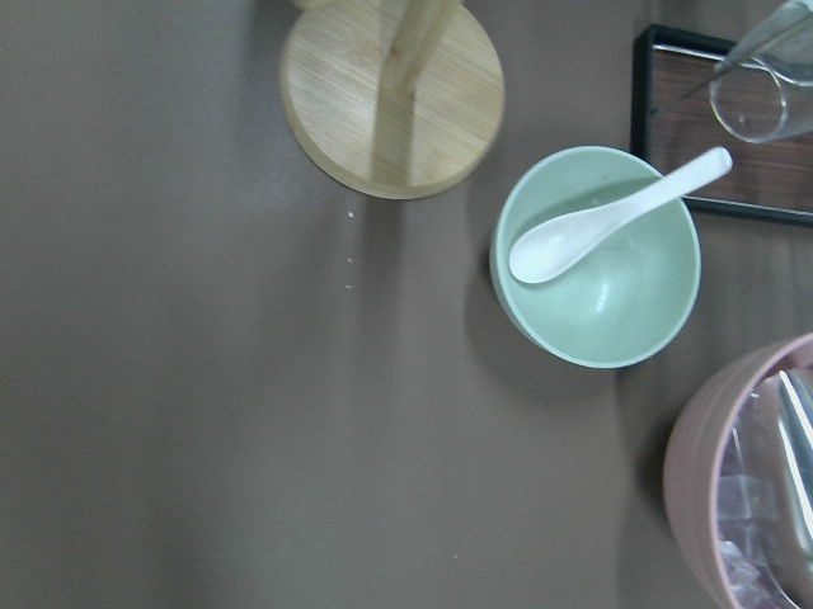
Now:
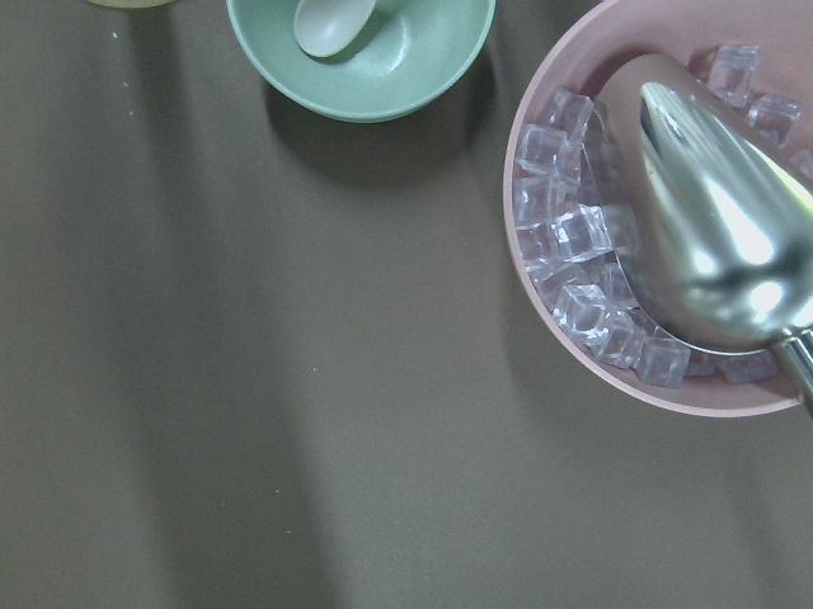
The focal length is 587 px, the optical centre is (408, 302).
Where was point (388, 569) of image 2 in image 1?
out of view
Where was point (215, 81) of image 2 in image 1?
[426, 279]
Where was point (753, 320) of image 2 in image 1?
out of view
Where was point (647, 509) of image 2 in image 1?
out of view
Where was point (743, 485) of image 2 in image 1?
out of view
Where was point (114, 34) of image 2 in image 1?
[351, 214]
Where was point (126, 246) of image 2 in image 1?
[310, 408]
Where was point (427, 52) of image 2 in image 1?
[608, 308]
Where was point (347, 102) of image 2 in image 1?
[544, 336]
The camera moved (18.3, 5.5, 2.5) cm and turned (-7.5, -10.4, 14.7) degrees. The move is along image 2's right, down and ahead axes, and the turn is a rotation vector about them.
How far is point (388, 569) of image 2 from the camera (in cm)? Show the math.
Same point in image 1: out of view, so can't triangulate
Depth by eye ≈ 34.8 cm
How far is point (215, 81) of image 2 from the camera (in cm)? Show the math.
Same point in image 1: (426, 279)
Lens distortion: small
Without the rotation = (426, 279) rotated by (7.5, 10.4, -14.7) degrees = (518, 183)
Shift in x = 518 - 215 = 303 px
Pixels from centre = 518 - 408 = 110 px
Depth = (focal length × move right - pixels from centre × move ahead) / shift = (587 × 18.3 - 110 × 2.5) / 303 = (10742.1 - 275) / 303 = 10467.1 / 303 = 34.5 cm
